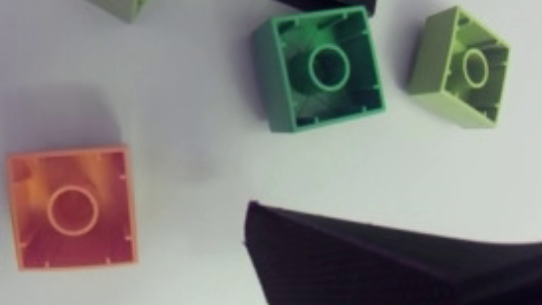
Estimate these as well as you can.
Operator: Please give distance of the orange brick seen at x=72, y=208 from point x=256, y=119. [cm] Leave out the unit.
Robot: 6.3
Operator: Camera distance of the orange brick seen at x=72, y=208, in cm? Leave out the unit.
Robot: 10.8
Operator: Distance of point x=256, y=119 from the lens, in cm? Leave out the unit.
Robot: 14.2
